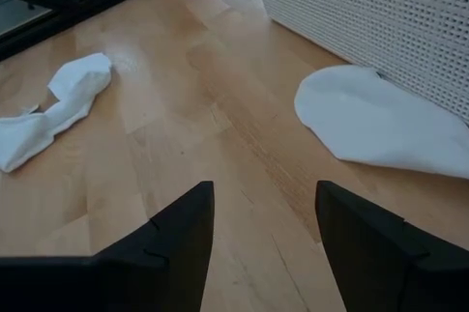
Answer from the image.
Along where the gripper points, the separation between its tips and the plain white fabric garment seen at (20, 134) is 19.8 cm.
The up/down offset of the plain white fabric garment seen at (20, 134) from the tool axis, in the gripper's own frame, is 5.0 cm down.
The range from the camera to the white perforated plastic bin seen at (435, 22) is 17.4 cm.
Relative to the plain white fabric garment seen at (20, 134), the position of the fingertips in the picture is lower.
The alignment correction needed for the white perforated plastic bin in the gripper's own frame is 10.1 cm right and 5.6 cm up.
